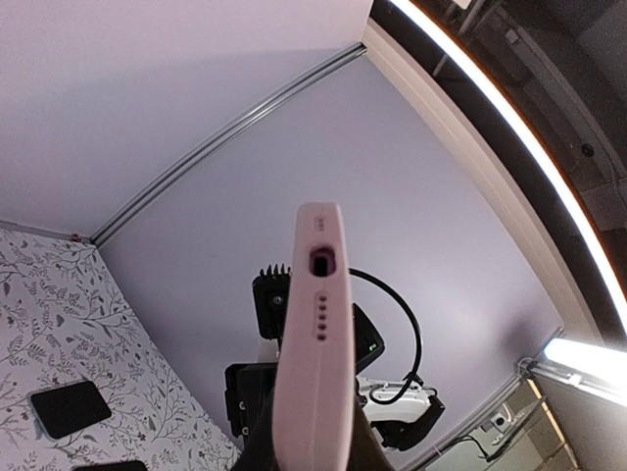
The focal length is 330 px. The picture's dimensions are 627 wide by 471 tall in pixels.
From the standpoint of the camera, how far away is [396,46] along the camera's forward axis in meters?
2.460

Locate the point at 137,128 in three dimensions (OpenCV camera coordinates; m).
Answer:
(-0.341, -0.202, 0.578)

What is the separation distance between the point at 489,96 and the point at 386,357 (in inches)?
72.00

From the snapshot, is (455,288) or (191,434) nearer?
(191,434)

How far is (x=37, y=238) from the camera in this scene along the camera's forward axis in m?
0.523

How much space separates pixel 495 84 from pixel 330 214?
220.8 centimetres

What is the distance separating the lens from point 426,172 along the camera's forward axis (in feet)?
2.810

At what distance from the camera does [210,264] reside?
31.73 inches

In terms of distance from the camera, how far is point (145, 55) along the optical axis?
0.439 m

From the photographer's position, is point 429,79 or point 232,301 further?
point 429,79

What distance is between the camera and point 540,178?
2.253 m

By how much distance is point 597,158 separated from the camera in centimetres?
183.1

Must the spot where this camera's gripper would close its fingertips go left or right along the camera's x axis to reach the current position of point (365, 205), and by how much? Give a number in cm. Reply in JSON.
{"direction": "right", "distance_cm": 14.0}

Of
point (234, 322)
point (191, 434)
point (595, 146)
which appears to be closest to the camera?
point (191, 434)

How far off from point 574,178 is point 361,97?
226.1 centimetres

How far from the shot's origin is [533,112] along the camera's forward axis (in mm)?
2222

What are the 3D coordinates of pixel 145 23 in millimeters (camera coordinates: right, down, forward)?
(-241, -303, 382)

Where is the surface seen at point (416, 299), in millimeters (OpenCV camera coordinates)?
(269, 174, 807)

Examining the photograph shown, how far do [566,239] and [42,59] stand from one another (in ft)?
10.632

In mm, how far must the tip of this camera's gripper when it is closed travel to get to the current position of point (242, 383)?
147

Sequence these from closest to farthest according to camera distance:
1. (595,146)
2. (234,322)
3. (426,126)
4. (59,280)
(59,280) → (234,322) → (426,126) → (595,146)

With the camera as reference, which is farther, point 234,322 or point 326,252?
point 234,322

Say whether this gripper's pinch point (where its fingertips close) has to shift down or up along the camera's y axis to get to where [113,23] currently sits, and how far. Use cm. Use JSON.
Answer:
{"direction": "up", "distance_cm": 33.6}

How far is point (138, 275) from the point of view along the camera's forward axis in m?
0.795

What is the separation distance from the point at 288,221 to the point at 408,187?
1.063 feet

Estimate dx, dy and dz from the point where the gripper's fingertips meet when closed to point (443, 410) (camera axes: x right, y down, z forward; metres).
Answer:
(0.222, 0.249, 0.381)

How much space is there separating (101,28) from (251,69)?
38.5cm
